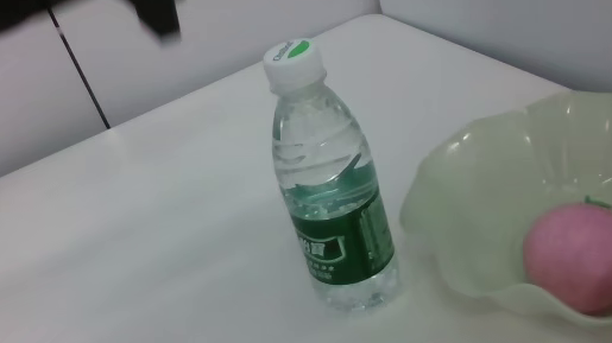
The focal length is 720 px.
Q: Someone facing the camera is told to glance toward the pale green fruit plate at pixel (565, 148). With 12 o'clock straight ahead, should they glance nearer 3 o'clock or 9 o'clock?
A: 9 o'clock.
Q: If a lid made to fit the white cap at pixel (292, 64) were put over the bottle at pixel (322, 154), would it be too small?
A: Yes.
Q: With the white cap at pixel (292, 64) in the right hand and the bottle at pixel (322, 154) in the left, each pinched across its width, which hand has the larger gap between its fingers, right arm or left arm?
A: Left arm.
